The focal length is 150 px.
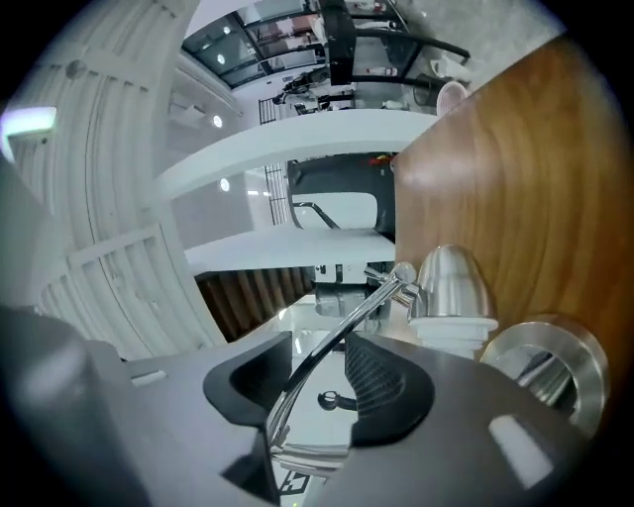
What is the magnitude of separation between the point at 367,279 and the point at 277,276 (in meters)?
1.472

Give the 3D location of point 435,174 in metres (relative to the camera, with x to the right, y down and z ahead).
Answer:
(0.218, -0.152, 0.216)

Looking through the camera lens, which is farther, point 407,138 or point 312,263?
point 312,263

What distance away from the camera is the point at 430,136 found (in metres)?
0.194

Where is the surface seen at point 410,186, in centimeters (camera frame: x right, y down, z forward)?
(22.8, -17.1, 31.4)

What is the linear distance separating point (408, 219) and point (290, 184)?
113.0cm

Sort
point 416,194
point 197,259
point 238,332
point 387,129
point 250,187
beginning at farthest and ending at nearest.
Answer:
point 250,187 > point 238,332 > point 197,259 > point 387,129 > point 416,194

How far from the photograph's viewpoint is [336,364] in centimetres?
273.8

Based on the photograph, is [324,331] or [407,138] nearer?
[407,138]

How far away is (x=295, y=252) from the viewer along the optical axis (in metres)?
1.382

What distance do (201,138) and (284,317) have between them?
5.809 meters

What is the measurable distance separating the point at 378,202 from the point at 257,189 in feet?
18.600

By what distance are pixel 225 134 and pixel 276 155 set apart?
5.759m

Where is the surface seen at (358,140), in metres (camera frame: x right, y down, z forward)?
(0.228, -0.659, 0.711)

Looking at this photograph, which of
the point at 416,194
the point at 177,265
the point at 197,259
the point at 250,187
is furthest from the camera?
the point at 250,187

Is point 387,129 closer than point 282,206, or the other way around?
point 387,129

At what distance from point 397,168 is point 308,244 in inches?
50.81

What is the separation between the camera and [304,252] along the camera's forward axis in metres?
1.350

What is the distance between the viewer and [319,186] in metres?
1.209

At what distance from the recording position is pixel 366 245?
4.382 feet

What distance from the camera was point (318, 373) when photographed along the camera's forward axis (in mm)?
2591

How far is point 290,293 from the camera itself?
9.057 ft

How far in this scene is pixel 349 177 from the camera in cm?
114.7
